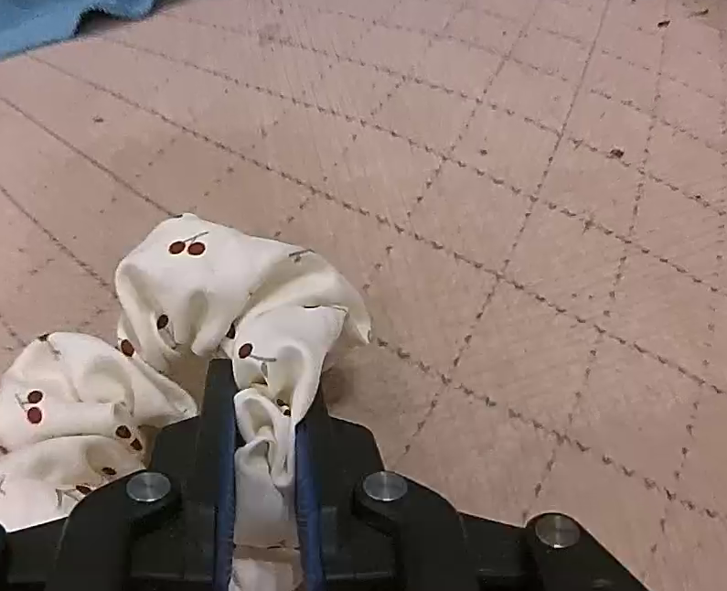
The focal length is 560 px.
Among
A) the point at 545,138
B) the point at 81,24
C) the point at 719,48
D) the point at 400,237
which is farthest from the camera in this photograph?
the point at 81,24

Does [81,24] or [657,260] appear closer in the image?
[657,260]

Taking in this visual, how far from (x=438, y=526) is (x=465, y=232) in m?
0.109

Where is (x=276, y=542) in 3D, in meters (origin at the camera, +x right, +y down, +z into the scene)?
(-0.015, 0.050, 0.104)

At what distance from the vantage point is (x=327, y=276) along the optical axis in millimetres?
125

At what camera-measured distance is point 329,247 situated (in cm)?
17.0

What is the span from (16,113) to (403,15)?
20.0 cm

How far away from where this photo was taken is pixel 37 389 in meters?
0.109

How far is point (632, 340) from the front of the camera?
0.145 metres

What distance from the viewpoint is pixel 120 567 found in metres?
0.061

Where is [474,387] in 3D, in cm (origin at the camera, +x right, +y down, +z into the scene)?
(2.9, 2.4, 14.2)

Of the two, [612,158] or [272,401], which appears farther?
[612,158]

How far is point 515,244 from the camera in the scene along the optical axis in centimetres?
16.6

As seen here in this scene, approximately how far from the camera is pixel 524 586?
7.2 centimetres

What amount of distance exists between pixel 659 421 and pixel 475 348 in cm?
5.5

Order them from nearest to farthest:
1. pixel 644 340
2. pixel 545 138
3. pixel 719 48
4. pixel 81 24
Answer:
pixel 644 340
pixel 545 138
pixel 719 48
pixel 81 24

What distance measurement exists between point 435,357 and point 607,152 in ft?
0.338

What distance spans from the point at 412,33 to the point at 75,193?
6.47 inches

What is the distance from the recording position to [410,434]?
5.36 inches

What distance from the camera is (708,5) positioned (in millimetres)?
250

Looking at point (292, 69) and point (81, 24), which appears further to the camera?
point (81, 24)

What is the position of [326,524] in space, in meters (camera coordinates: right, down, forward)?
(-0.004, 0.034, 0.078)
